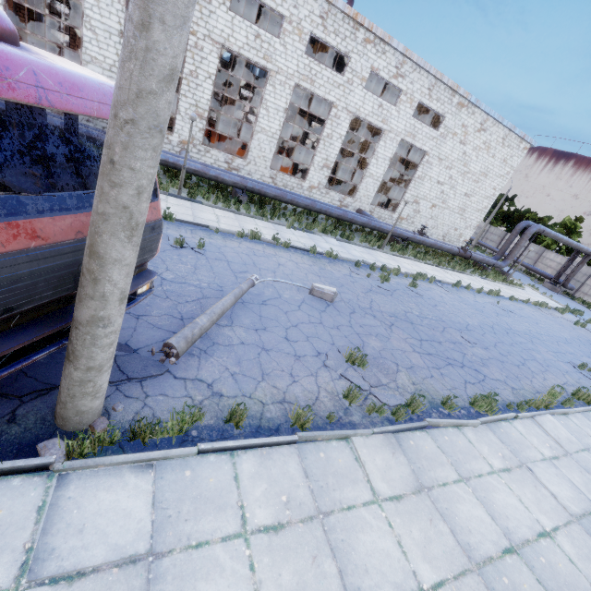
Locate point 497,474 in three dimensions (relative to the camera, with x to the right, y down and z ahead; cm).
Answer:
(384, 340, 562)

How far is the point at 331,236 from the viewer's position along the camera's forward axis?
17.0 m

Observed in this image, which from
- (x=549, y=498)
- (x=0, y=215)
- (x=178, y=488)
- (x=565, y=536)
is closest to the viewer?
(x=0, y=215)

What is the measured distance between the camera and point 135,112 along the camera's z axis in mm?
2225

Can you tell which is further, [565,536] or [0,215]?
[565,536]

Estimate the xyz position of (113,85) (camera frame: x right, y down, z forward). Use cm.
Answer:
(-215, -247, 348)

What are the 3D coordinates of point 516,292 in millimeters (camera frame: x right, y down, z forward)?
(18091, -264, 24172)

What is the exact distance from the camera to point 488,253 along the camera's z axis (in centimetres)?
4303

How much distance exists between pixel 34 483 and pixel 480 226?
184ft

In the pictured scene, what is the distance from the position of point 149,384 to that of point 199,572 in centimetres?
251

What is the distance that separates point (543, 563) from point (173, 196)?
1509cm

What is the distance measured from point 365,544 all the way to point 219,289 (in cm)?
596

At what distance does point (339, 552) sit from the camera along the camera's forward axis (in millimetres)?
3549

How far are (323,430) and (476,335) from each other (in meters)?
9.64

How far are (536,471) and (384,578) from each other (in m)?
4.68

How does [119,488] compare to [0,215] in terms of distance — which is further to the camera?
[119,488]

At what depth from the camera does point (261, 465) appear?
13.5 ft

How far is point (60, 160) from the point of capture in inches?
161

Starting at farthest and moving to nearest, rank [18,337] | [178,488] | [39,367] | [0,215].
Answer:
[39,367]
[178,488]
[18,337]
[0,215]

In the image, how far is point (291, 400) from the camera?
17.6 ft

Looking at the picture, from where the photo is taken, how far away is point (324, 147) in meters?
20.6

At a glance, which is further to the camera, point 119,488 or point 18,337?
point 119,488

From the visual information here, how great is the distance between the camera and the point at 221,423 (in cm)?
446
